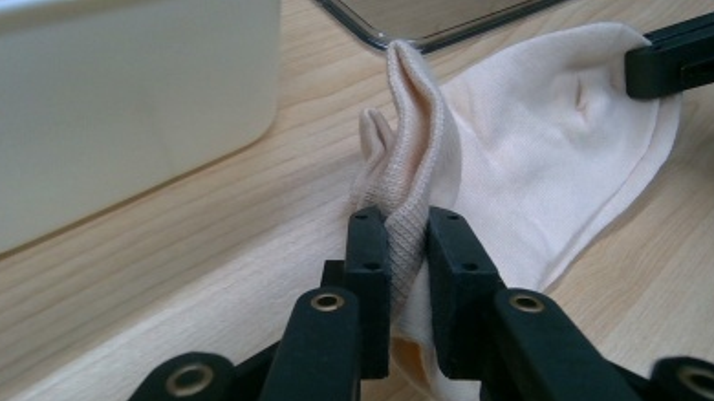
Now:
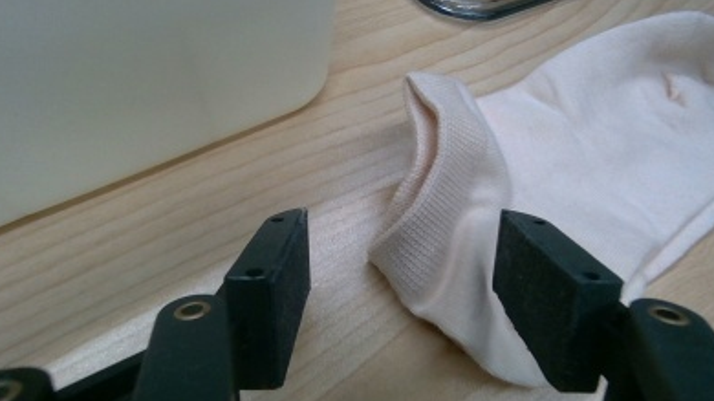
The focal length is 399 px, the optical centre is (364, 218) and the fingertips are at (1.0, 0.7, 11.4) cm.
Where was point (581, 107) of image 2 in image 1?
[494, 125]
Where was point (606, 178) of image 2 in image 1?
[511, 198]
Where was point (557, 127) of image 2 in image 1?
[469, 148]
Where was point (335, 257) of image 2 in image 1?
[288, 275]
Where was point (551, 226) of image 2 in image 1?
[463, 221]
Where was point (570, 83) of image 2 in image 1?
[488, 99]
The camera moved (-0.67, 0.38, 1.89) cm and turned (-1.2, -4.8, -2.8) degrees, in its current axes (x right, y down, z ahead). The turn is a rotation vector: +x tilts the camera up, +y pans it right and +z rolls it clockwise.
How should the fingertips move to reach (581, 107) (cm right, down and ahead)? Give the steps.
In image 1: (494, 125)
Lens distortion: small
With the camera's turn undone = (494, 125) rotated by (1.2, 4.8, 2.8) degrees = (538, 121)
Disparity in x = 538 − 581 = -43 px
Pixels from centre = 538 − 364 = 174 px
Depth = (focal length × move right − pixels from centre × move ahead) ÷ disparity = (399 × (-0.67) − 174 × 1.89) ÷ (-43) = (-267.33 − 328.86) ÷ (-43) = -596.19 ÷ (-43) = 13.9 cm
Right of the camera = (x − centre x) × depth ÷ focal length = (581 − 364) × 13.9 ÷ 399 = 7.6 cm
Down from the camera = (y − centre y) × depth ÷ focal length = (107 − 218) × 13.9 ÷ 399 = -3.9 cm
Offset = (right, down, depth) − fingertips = (7.6, -3.9, 13.9) − (1.0, 0.7, 11.4) = (6.6, -4.6, 2.5) cm
Between the fingers? no
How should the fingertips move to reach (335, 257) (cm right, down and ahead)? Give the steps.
In image 1: (288, 275)
Lens distortion: small, but the parallax is too slight for a reliable depth
Depth by eye ≈ 12.3 cm
Right of the camera = (x − centre x) × depth ÷ focal length = (335 − 364) × 12.3 ÷ 399 = -0.9 cm
Down from the camera = (y − centre y) × depth ÷ focal length = (257 − 218) × 12.3 ÷ 399 = 1.2 cm
Offset = (right, down, depth) − fingertips = (-0.9, 1.2, 12.3) − (1.0, 0.7, 11.4) = (-1.9, 0.5, 0.9) cm
Between the fingers? maybe
